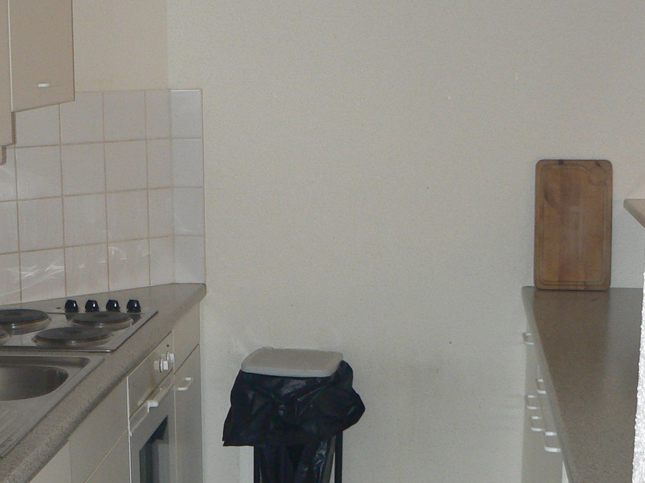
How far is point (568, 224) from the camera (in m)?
4.149
